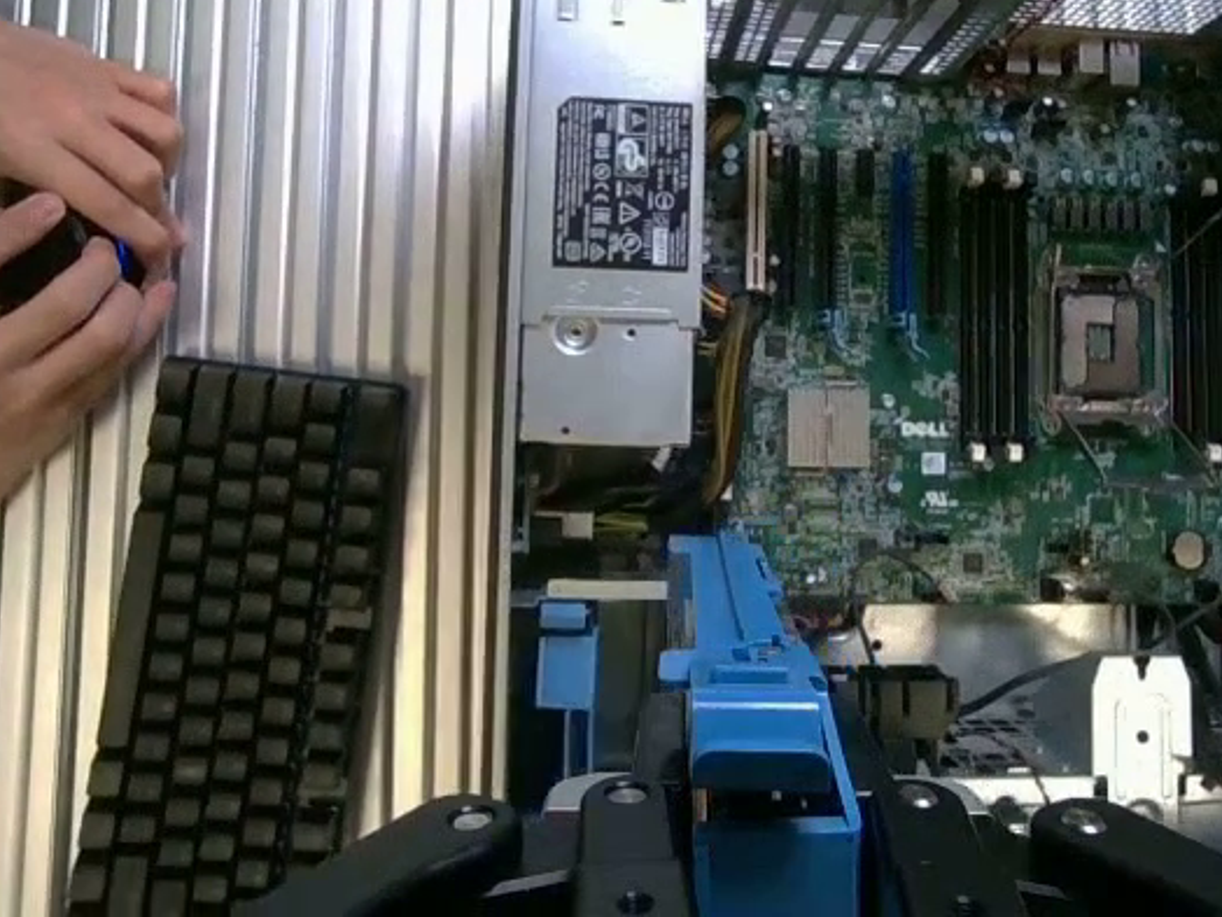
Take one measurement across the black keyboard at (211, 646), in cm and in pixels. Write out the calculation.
True size ≈ 12.0 cm
Opposite edges: (115, 630), (363, 673)
Size in pixels = sqrt((363 - 115)^2 + (673 - 630)^2) = 252 px
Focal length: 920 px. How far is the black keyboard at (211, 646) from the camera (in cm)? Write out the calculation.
Distance = focal length * true size / size in pixels = 920 * 12.0 / 252 = 43.8 cm
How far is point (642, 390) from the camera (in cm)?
33.8
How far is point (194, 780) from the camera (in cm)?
43.8
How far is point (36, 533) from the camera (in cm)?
47.7
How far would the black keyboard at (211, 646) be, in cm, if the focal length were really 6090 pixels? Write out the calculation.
Distance = focal length * true size / size in pixels = 6090 * 12.0 / 252 = 290.0 cm
